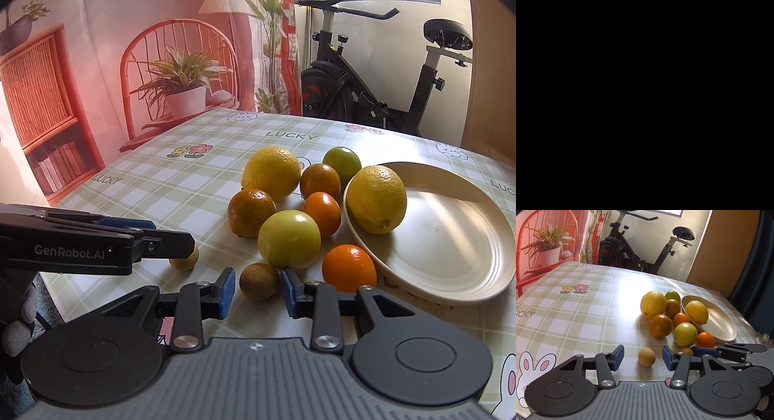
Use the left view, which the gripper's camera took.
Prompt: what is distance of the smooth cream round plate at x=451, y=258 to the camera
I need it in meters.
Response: 0.156 meters

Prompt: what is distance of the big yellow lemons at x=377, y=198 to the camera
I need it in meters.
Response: 0.173 meters

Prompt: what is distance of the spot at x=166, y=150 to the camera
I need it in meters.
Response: 0.417 meters

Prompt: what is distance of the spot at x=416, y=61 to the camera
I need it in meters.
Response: 0.833 meters

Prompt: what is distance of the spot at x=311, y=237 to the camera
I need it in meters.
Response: 0.165 meters

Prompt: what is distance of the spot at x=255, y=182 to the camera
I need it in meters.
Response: 0.226 meters

